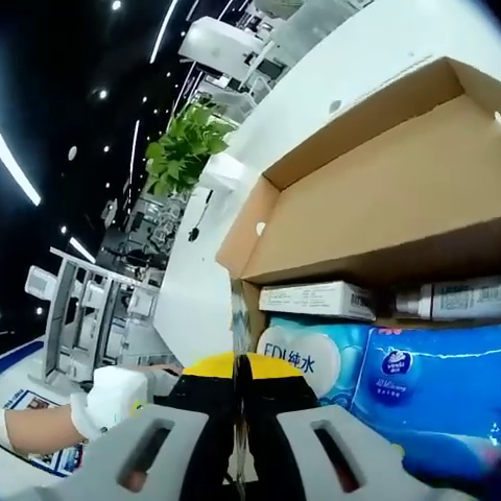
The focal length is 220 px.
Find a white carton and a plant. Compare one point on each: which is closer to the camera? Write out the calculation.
White carton: pixel (315, 300), depth: about 17.9 cm
Plant: pixel (185, 146), depth: about 63.0 cm
Depths: 17.9 < 63.0
Answer: white carton
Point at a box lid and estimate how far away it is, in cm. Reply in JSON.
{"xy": [404, 177], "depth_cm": 11.8}
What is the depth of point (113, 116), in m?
3.10
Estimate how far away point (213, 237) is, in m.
0.79
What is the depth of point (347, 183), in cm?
18.3
